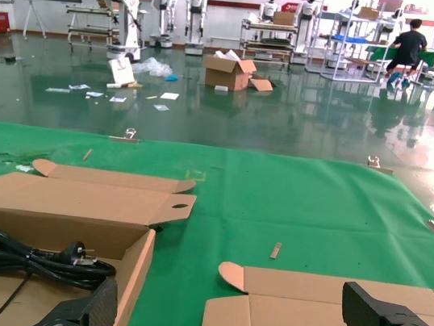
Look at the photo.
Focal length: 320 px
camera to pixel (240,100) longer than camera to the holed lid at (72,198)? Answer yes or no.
yes

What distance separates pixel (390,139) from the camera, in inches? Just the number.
123.2

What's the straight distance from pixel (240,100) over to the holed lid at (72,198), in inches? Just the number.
138.0

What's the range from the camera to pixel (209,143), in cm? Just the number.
280.0

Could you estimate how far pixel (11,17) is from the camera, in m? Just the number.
5.577

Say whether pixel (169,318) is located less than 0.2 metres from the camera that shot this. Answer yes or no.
no

